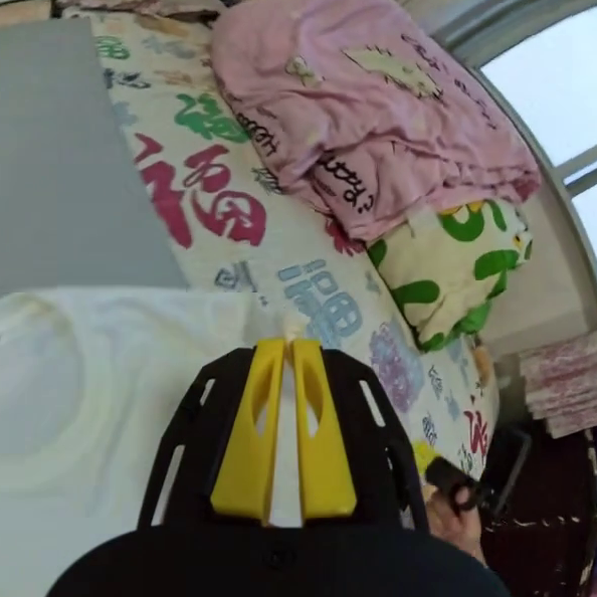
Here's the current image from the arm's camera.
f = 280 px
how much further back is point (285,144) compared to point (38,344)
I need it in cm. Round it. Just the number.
34
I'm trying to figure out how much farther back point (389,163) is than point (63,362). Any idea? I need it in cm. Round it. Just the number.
37
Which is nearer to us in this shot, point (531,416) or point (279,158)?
point (279,158)
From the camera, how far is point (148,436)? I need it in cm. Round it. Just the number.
24
